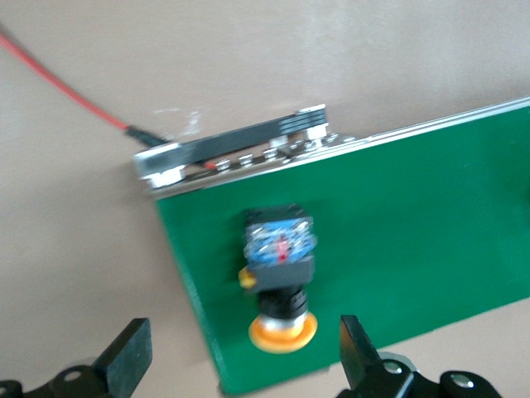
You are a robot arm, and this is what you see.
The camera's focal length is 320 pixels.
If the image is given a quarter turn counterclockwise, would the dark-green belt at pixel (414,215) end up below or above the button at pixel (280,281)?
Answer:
above
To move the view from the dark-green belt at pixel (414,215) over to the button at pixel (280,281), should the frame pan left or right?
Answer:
left
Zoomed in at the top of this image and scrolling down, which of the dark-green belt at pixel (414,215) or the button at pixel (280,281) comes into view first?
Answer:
the dark-green belt
